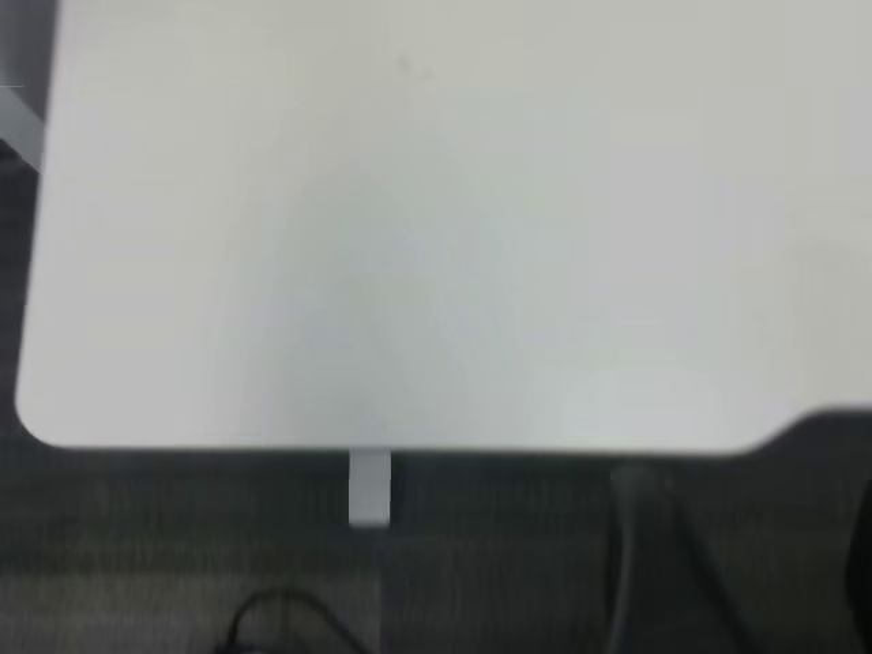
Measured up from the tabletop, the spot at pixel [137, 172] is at 0 millimetres.
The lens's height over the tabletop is 460 millimetres.
